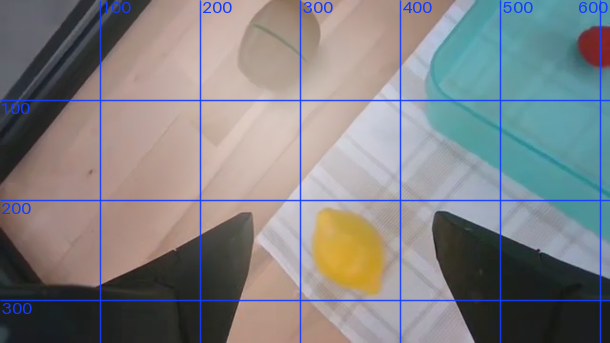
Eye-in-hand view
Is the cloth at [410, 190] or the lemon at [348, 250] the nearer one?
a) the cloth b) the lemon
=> b)
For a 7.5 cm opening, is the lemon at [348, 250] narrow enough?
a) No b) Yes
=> b)
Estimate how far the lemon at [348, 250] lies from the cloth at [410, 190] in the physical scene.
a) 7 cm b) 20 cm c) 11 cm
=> a)
